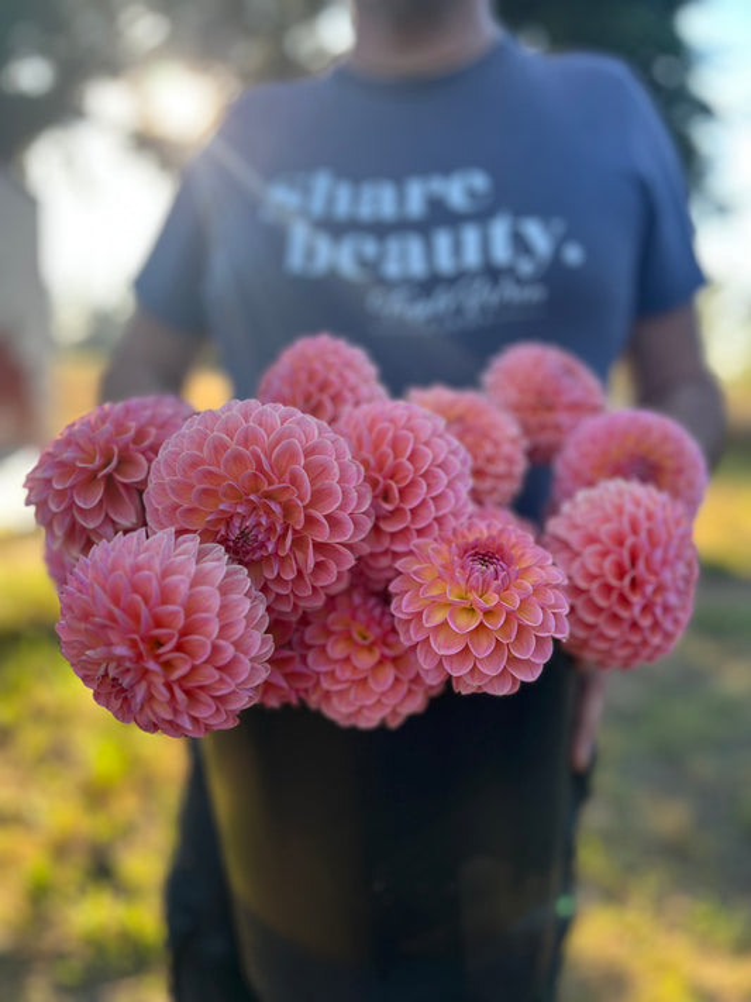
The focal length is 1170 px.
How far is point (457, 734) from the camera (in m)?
0.676
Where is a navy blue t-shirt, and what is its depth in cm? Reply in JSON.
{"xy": [429, 217], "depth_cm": 100.2}
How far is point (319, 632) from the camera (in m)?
0.652
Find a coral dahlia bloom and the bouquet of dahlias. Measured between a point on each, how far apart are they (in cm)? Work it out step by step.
Coral dahlia bloom: at (267, 496), depth: about 60.1 cm
Bouquet of dahlias: at (360, 537), depth: about 61.1 cm
Difference across the image: about 5.2 cm
Depth difference = 61.1 - 60.1 = 1.0 cm
Straight-line distance = sqrt(difference across the image^2 + depth difference^2) = sqrt(5.2^2 + 1.0^2) = 5.3 cm
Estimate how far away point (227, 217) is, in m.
1.043
